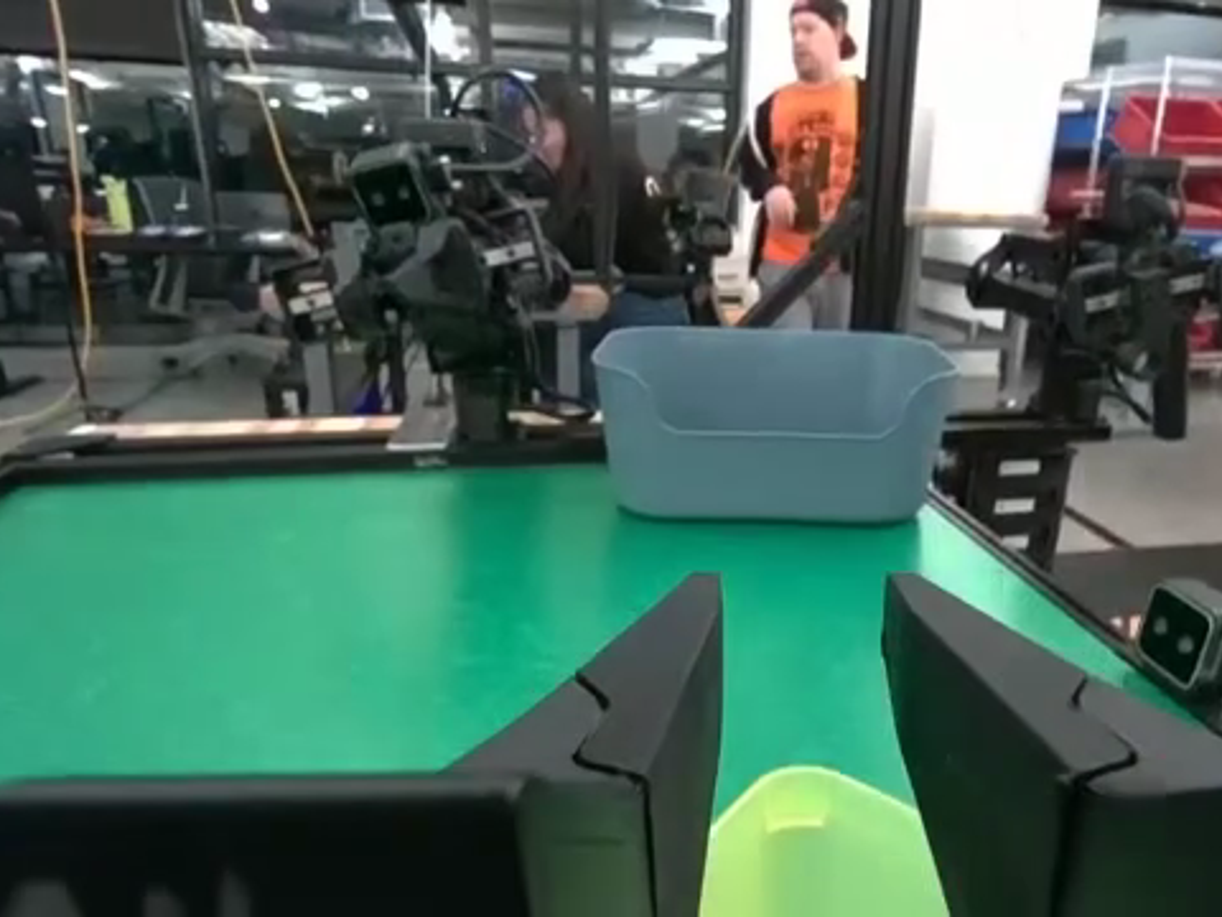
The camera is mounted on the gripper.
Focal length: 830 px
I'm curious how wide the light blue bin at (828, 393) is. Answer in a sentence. Edge to edge, the light blue bin at (828, 393) spans 24.2 cm.
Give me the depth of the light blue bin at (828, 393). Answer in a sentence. From where the picture was taken, the light blue bin at (828, 393) is about 74.4 cm away.
